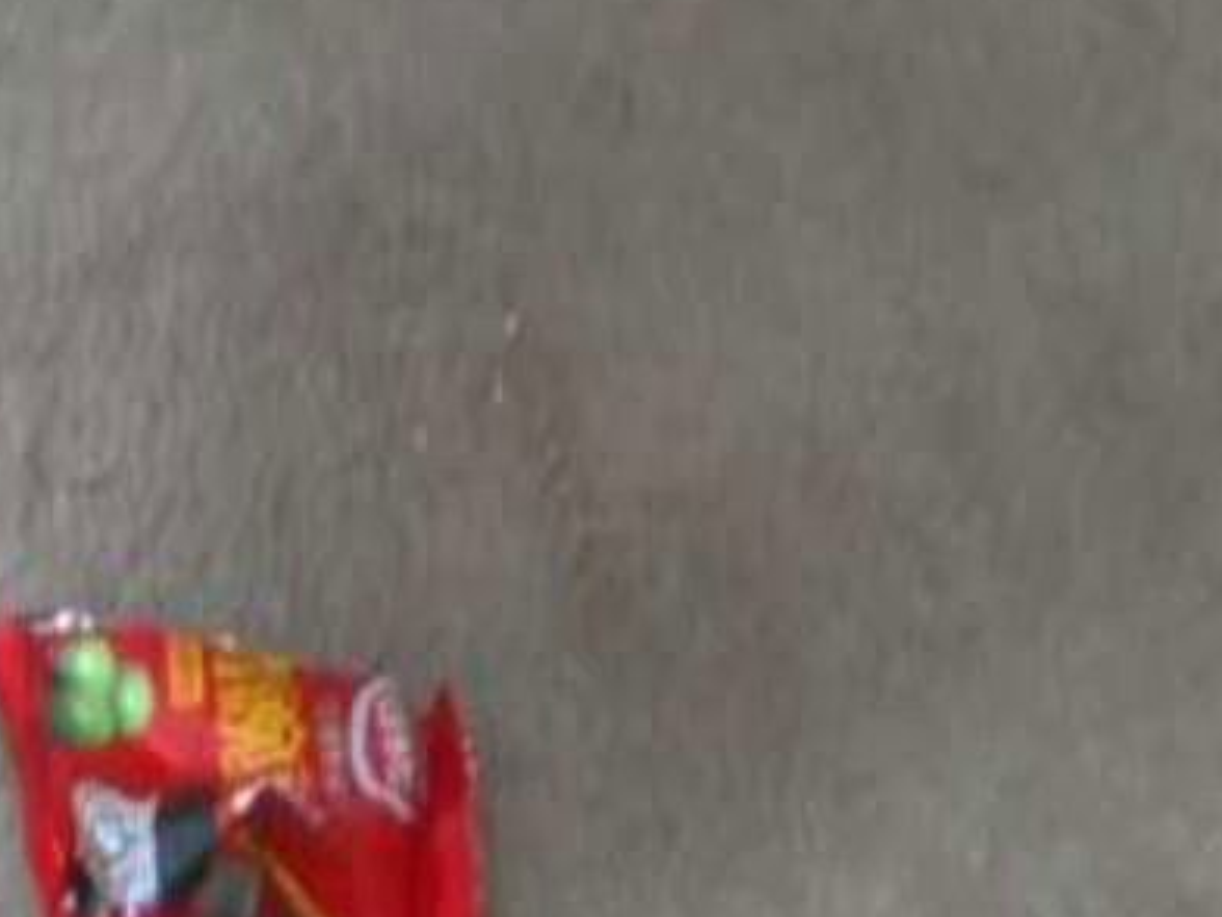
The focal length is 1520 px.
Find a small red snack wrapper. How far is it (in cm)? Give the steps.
Pixel: (194, 771)
Endpoints: (23, 832), (471, 799)
Apparent span = √((471 − 23)² + (832 − 799)²) = 449 px
Actual span ≈ 6.3 cm
Distance from the camera = focal length × actual span ÷ apparent span = 1520 × 6.3 ÷ 449 = 21.3 cm
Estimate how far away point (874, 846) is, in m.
0.224
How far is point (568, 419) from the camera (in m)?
0.238
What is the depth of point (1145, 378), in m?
0.237
